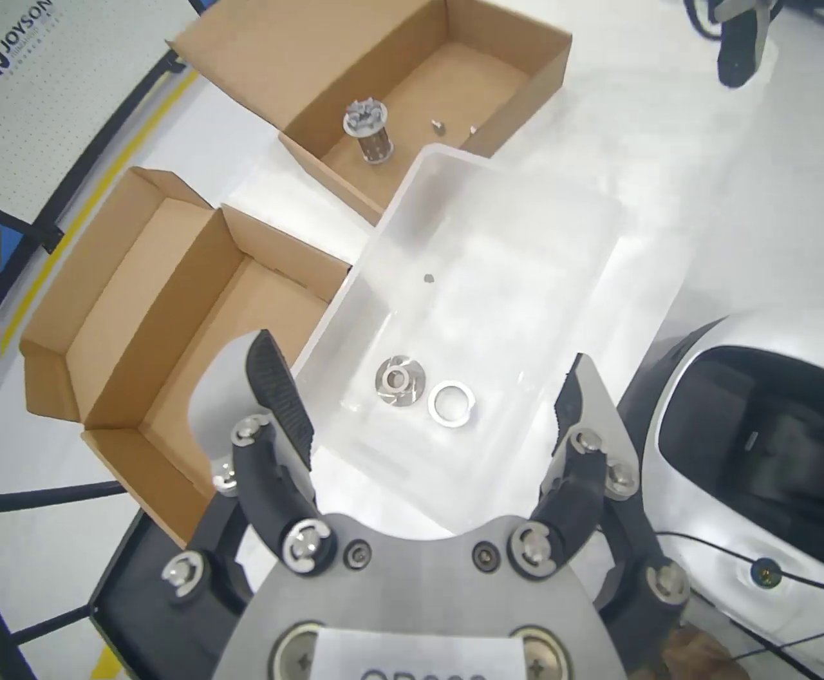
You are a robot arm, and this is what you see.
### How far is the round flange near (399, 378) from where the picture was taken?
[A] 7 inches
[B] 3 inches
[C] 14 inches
C

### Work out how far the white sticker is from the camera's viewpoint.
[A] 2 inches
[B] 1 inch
A

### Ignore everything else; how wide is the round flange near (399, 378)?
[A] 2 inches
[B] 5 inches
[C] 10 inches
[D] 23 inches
A

